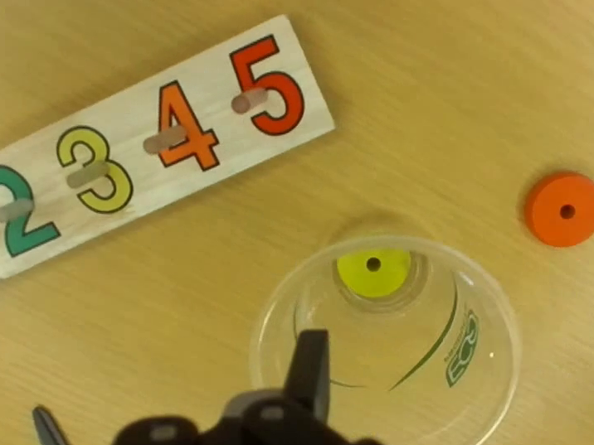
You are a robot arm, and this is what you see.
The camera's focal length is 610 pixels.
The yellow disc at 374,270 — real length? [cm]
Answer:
~3.6 centimetres
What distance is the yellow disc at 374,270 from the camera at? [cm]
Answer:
~31.4 centimetres
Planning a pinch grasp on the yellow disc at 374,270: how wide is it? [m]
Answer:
~0.025 metres
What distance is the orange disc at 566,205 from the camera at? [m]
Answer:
~0.302 metres
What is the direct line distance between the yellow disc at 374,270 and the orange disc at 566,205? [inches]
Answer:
~4.0 inches
